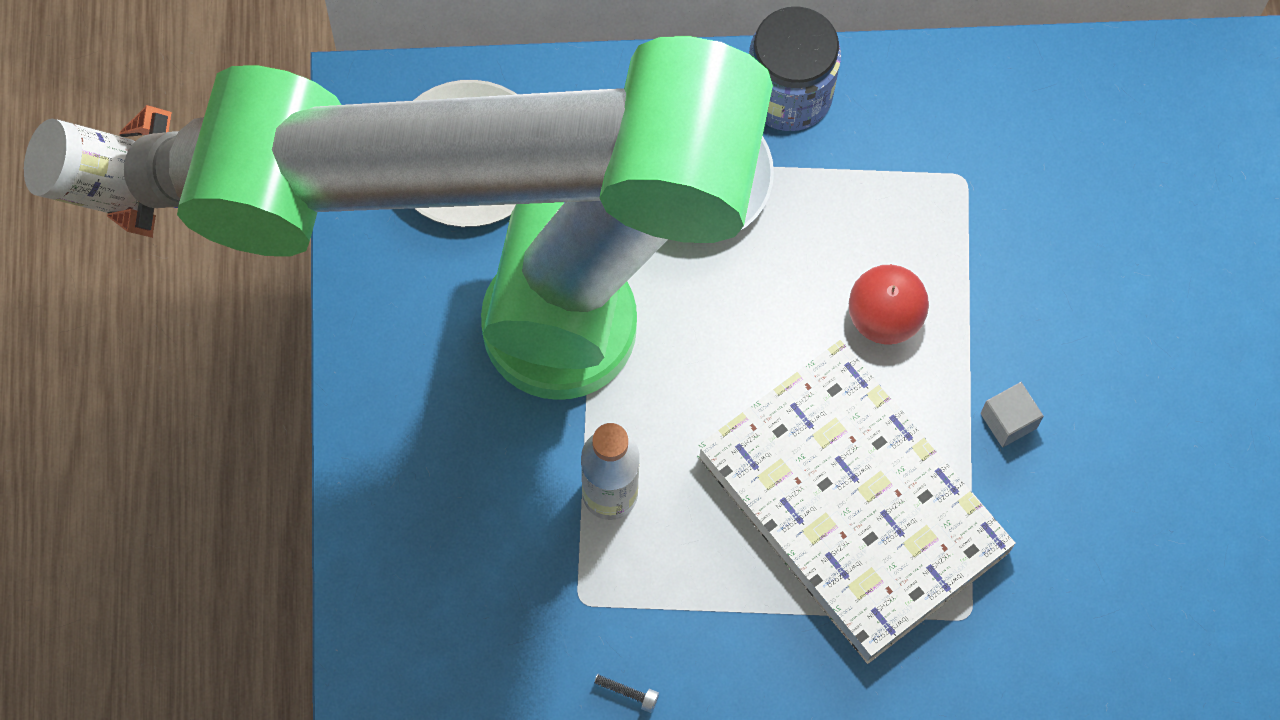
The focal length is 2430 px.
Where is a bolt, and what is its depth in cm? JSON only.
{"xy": [630, 692], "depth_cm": 209.8}
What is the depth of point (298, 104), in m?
1.904
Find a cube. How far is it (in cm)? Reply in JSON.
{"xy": [1011, 414], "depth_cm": 216.4}
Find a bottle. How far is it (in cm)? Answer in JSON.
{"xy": [78, 166], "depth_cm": 203.1}
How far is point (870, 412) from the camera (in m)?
2.167
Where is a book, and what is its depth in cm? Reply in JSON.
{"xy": [854, 500], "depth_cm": 213.9}
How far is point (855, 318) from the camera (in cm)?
218.9
